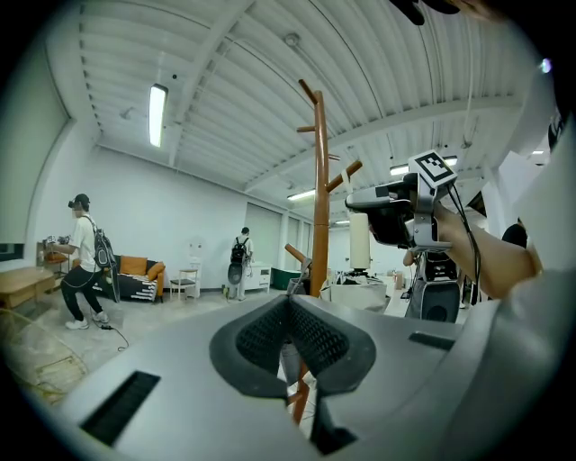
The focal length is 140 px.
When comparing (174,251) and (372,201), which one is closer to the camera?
(372,201)

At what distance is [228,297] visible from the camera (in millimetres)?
3649

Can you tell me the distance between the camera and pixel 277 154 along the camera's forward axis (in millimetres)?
3068

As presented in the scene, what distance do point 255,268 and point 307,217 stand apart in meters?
3.726

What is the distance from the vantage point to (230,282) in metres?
3.376

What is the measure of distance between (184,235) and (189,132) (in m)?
2.707

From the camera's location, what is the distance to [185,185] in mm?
3404

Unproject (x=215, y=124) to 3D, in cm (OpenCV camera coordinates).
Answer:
(-145.2, -208.9, 209.9)

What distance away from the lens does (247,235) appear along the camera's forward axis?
12.600ft

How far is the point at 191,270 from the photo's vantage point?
2806mm

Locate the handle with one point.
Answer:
[359, 241]

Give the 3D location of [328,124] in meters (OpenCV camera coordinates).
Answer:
(0.734, -1.934, 2.074)

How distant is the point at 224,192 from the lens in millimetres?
4338

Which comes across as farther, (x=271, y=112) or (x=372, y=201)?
(x=271, y=112)

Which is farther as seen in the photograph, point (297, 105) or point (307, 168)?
point (307, 168)

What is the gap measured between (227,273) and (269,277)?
1541 millimetres

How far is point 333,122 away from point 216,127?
2270 mm

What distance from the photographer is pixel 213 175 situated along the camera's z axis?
382.7 centimetres
